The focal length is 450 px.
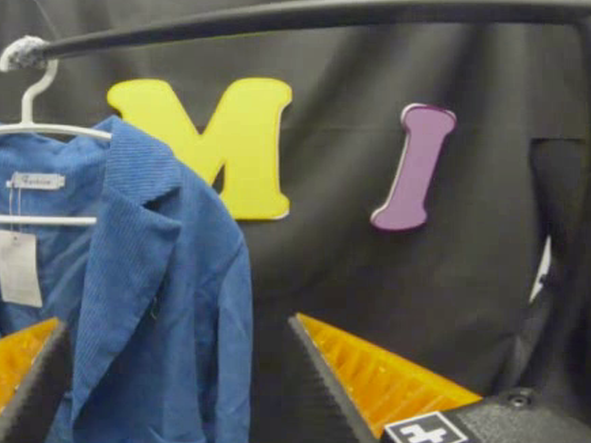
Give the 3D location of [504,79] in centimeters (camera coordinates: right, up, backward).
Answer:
(50.7, 33.4, -87.8)

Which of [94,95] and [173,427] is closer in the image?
[173,427]

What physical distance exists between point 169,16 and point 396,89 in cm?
50.1

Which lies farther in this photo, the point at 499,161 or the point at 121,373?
the point at 499,161

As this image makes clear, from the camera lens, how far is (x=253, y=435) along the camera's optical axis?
0.981 meters

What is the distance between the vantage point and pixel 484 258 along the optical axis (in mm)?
982

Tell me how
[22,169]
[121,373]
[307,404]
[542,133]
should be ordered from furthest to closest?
[542,133], [121,373], [22,169], [307,404]

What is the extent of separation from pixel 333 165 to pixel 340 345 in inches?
29.65

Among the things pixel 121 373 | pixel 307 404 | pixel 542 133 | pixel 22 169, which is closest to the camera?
pixel 307 404

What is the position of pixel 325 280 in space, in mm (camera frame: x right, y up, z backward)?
(68, -144, -927)

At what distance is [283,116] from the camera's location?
2.700ft

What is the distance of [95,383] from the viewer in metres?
0.413

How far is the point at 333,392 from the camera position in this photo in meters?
0.109

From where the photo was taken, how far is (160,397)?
0.456 metres

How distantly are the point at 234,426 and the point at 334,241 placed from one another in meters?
0.505

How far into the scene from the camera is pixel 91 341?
0.387 m

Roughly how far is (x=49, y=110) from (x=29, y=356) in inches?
31.03

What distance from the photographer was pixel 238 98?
794mm

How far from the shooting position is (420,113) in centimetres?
87.5

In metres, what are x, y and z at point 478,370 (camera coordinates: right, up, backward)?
(0.534, -0.475, -1.075)

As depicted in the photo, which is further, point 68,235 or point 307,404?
point 68,235

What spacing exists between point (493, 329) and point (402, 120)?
66.2cm

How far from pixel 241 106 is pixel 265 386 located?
0.706 m
